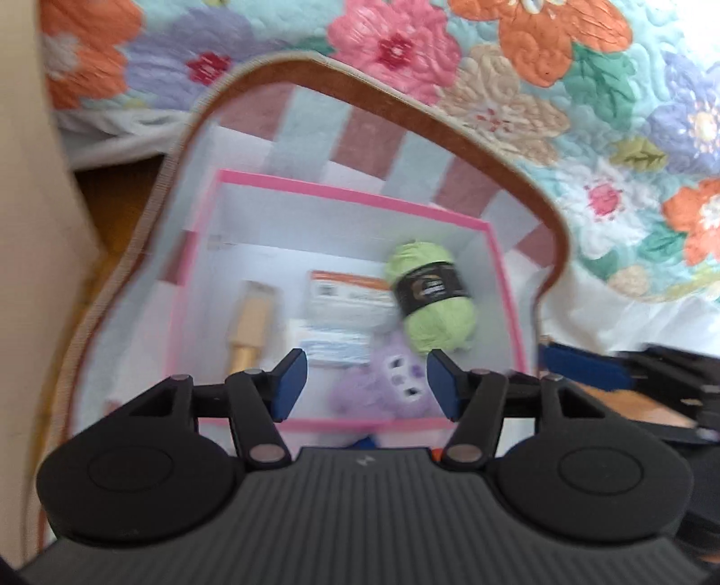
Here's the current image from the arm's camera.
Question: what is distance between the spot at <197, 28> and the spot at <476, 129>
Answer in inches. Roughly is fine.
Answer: 12 in.

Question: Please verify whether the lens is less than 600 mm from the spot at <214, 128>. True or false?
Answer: True.

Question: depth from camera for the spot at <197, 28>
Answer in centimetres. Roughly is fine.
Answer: 20 cm.

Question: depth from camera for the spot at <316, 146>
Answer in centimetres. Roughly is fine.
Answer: 34 cm.

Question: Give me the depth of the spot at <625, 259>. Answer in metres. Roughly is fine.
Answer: 0.33 m.

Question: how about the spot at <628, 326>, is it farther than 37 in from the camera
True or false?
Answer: False.

